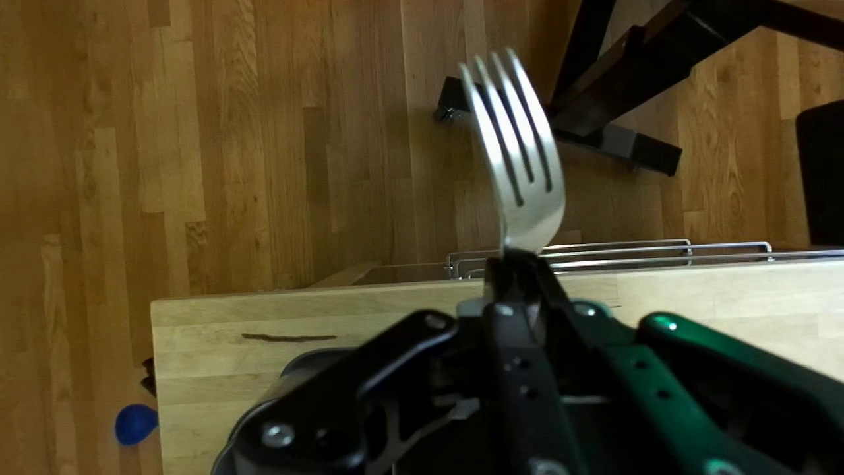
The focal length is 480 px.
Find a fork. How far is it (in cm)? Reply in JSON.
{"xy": [525, 169], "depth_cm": 14.6}
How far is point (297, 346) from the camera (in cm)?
42.3
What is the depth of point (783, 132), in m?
1.309
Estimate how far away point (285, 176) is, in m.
1.329
